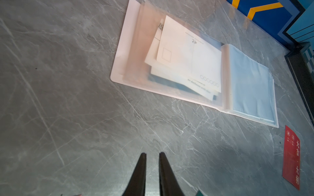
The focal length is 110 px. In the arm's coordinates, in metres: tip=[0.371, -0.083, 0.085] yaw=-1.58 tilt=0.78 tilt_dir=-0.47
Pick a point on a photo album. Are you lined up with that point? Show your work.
Photo album: pixel (117, 74)
Spot straight below the gripper: (134, 143)
Gap right in the picture ≈ -0.030 m
Gap up in the picture ≈ 0.093 m
Picture right, in the arm's axes = (cos(yaw), sin(yaw)) = (cos(-1.58), sin(-1.58)) = (-0.009, -1.000)
Picture up, in the arm's axes = (-sin(yaw), cos(yaw)) = (1.000, -0.009)
Move = gap right * picture right + gap up * picture up = -0.030 * (-0.009, -1.000) + 0.093 * (1.000, -0.009) = (0.093, 0.029) m
New position = tip + move = (0.371, -0.083) + (0.093, 0.029) = (0.464, -0.054) m
Length of the move = sqrt(0.093^2 + 0.029^2) = 0.097 m
Lined up (within 0.02 m)? 0.097 >= 0.02, so no
